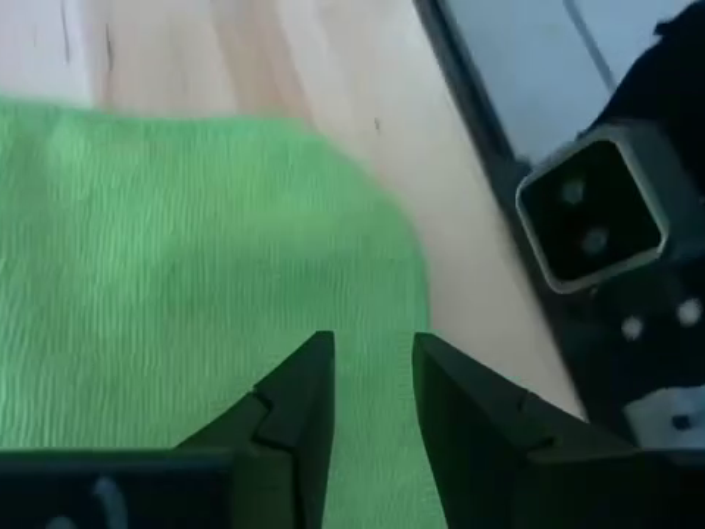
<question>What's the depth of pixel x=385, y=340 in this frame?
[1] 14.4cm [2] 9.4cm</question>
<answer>[1] 14.4cm</answer>
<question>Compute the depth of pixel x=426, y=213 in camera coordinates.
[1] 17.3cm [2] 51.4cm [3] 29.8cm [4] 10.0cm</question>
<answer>[1] 17.3cm</answer>
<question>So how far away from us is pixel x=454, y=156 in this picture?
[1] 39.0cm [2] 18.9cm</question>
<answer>[2] 18.9cm</answer>
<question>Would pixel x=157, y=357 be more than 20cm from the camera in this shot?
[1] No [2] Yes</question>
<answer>[1] No</answer>
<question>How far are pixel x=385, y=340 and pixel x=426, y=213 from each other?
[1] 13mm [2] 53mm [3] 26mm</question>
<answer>[2] 53mm</answer>
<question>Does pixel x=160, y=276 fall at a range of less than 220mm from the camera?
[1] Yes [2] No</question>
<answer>[1] Yes</answer>
